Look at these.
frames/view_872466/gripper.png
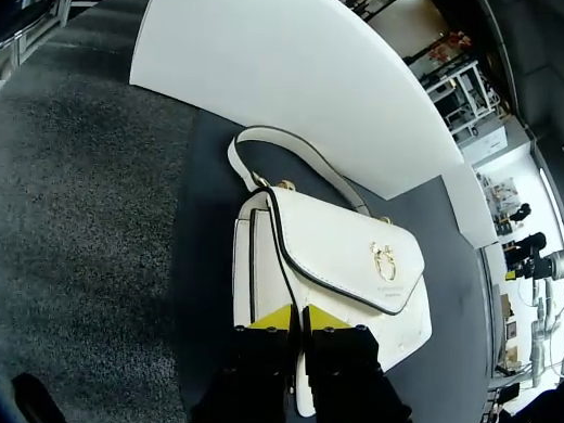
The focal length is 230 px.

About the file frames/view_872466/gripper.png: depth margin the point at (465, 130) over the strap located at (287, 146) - 2971mm
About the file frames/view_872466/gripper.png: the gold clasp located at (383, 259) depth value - 155mm
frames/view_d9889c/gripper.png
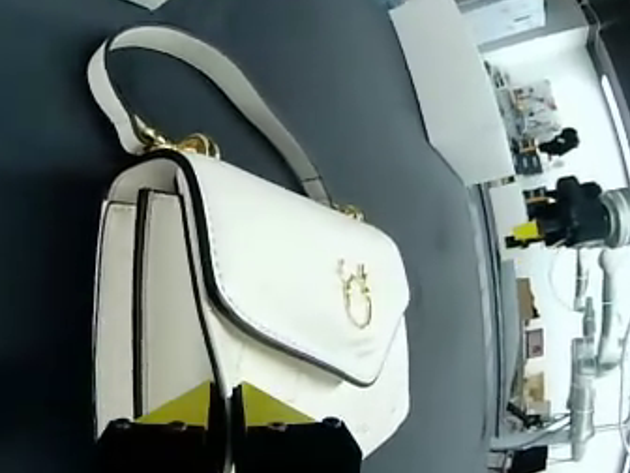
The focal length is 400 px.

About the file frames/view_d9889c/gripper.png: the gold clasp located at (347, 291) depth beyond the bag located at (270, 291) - 39mm
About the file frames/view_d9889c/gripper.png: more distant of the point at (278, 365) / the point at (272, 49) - the point at (272, 49)
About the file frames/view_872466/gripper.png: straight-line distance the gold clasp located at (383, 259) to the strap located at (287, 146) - 157mm
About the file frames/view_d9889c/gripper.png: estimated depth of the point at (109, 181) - 158mm
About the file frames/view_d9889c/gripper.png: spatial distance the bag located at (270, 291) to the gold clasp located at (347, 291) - 48mm
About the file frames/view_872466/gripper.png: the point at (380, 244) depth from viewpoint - 162mm
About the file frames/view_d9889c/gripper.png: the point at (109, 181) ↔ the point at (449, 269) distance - 604mm
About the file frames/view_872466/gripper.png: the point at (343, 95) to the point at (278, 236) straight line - 150mm
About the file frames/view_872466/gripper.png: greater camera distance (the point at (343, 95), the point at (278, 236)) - the point at (343, 95)
